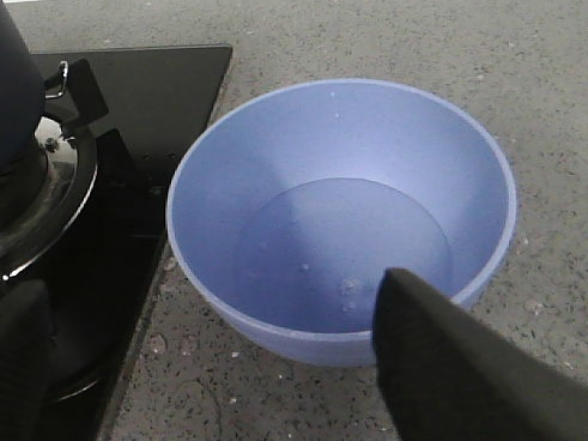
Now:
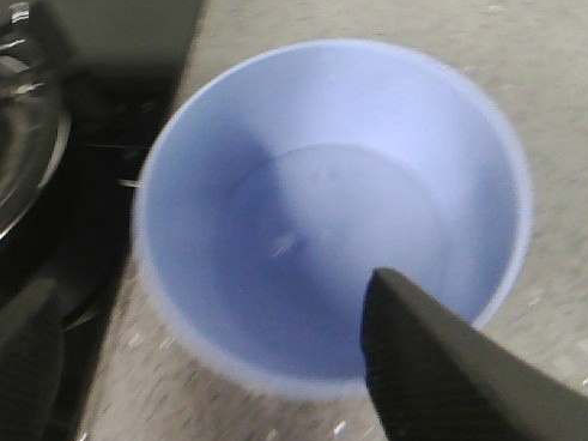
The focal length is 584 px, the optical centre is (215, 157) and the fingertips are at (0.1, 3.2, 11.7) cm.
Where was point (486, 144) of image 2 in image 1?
[481, 161]
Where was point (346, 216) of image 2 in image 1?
[357, 237]
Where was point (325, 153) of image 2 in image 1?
[335, 186]
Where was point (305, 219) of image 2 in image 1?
[319, 241]
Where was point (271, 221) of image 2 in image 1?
[286, 243]
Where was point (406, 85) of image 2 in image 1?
[407, 116]
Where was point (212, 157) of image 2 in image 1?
[231, 183]
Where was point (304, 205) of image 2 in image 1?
[318, 229]
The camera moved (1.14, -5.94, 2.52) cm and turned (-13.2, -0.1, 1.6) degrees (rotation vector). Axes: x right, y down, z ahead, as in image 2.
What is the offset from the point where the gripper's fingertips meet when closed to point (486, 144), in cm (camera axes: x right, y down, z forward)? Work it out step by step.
Match in image 1: (481, 161)
Lens distortion: small
Without the rotation = (481, 161) rotated by (13.2, 0.1, -1.6) degrees = (488, 16)
Disparity in y = 16 − 144 = -128 px
Pixels from centre = 16 − 157 = -141 px
Depth = (focal length × move down − pixels from centre × move ahead) ÷ disparity = (584 × (-5.94) − (-141) × 2.52) ÷ (-128) = (-3468.96 − (-355.32)) ÷ (-128) = -3113.64 ÷ (-128) = 24.3 cm
Right of the camera = (x − centre x) × depth ÷ focal length = (486 − 215) × 24.3 ÷ 584 = 11.3 cm
Down from the camera = (y − centre y) × depth ÷ focal length = (144 − 157) × 24.3 ÷ 584 = -0.5 cm
Offset = (right, down, depth) − fingertips = (11.3, -0.5, 24.3) − (0.1, 3.2, 11.7) = (11.2, -3.7, 12.6) cm
Between the fingers? no
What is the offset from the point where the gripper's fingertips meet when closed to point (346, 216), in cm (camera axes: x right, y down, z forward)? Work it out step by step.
Match in image 1: (357, 237)
Lens distortion: small
Without the rotation = (357, 237) rotated by (13.2, 0.1, -1.6) degrees = (358, 98)
Disparity in y = 98 − 216 = -118 px
Pixels from centre = 98 − 157 = -59 px
Depth = (focal length × move down − pixels from centre × move ahead) ÷ disparity = (584 × (-5.94) − (-59) × 2.52) ÷ (-118) = (-3468.96 − (-148.68)) ÷ (-118) = -3320.28 ÷ (-118) = 28.1 cm
Right of the camera = (x − centre x) × depth ÷ focal length = (346 − 215) × 28.1 ÷ 584 = 6.3 cm
Down from the camera = (y − centre y) × depth ÷ focal length = (216 − 157) × 28.1 ÷ 584 = 2.8 cm
Offset = (right, down, depth) − fingertips = (6.3, 2.8, 28.1) − (0.1, 3.2, 11.7) = (6.2, -0.4, 16.4) cm
Between the fingers? no
